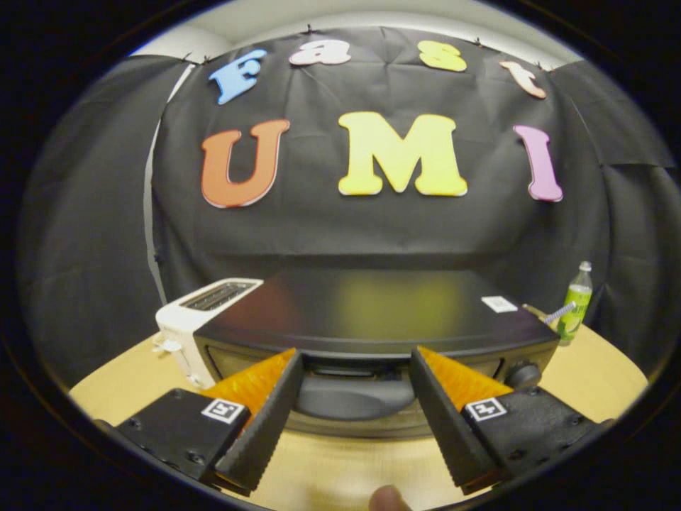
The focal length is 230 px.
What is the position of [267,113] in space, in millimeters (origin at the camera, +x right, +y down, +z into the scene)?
(-254, -546, 613)

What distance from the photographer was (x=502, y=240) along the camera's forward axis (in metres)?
0.53

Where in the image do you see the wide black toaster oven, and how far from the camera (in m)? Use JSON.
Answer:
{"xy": [372, 313], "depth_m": 0.208}

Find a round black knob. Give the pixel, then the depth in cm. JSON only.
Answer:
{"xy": [523, 375], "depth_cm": 11.7}

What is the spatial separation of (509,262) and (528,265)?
3.11 inches

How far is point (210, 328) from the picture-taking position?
0.18 m

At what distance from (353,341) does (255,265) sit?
1.725 ft

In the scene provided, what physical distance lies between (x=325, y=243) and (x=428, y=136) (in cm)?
46.5

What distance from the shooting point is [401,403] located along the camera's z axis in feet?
0.37

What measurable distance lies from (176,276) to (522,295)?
115.6cm

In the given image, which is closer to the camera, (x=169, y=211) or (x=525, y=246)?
(x=525, y=246)

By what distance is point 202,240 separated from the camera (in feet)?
2.10

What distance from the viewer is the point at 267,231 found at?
611 mm

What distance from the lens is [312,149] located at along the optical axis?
59.9 centimetres

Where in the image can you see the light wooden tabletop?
[110,387]

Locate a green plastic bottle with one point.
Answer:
(580, 299)

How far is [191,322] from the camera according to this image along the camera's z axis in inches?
9.35

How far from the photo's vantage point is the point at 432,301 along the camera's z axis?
0.732 ft

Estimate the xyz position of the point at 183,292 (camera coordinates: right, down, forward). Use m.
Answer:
(-0.567, 0.144, 0.685)

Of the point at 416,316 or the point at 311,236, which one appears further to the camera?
the point at 311,236

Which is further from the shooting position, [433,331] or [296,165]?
[296,165]
